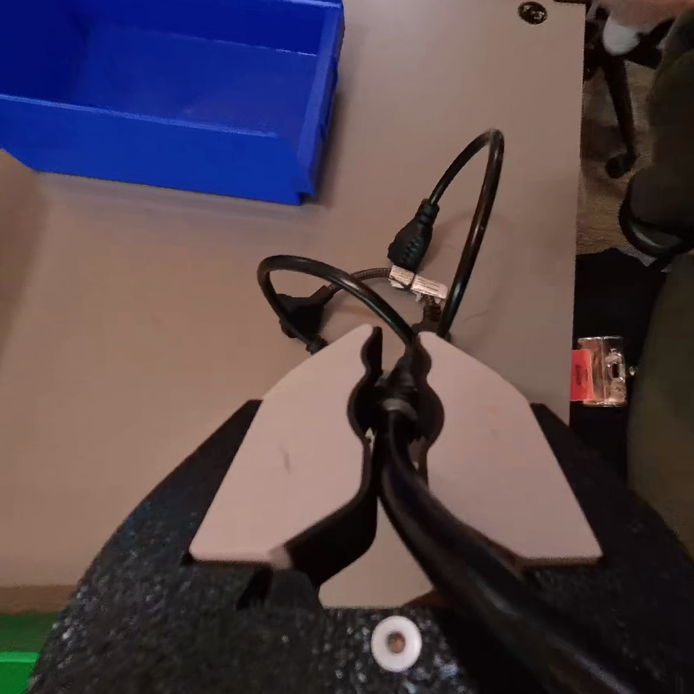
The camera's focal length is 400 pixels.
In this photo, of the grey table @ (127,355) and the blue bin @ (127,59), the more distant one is the blue bin.
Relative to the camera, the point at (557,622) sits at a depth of 4.7 cm.
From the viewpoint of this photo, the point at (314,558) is 6.6 cm away.
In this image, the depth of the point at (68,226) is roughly 43.0 cm.
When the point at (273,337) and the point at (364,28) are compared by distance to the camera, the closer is the point at (273,337).
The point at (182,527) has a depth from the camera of 6.9 cm.
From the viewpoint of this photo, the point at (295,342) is 38.1 cm away.
